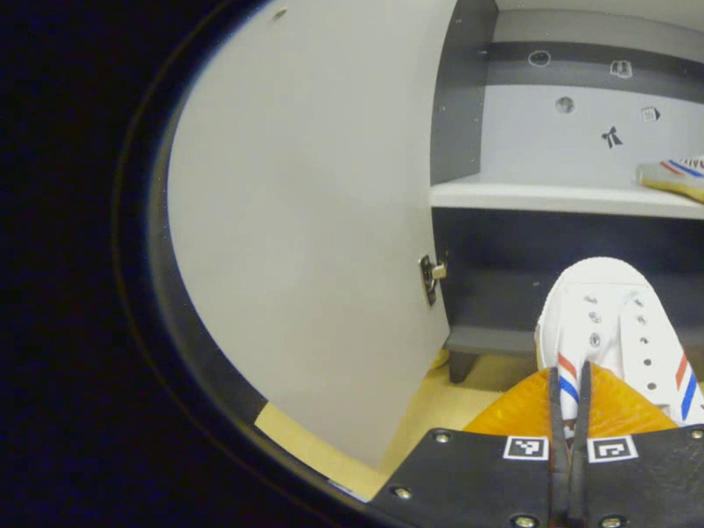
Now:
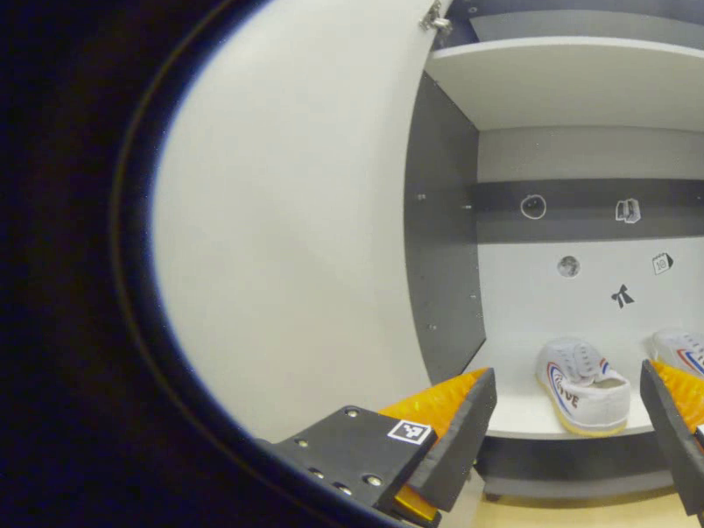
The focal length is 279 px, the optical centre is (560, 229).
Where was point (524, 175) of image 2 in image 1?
[538, 44]
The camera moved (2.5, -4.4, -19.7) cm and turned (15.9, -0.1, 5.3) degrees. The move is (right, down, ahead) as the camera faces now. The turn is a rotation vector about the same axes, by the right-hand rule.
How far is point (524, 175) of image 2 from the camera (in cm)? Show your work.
In image 1: (538, 44)
Lens distortion: too large to triangulate
Depth ≈ 50.8 cm
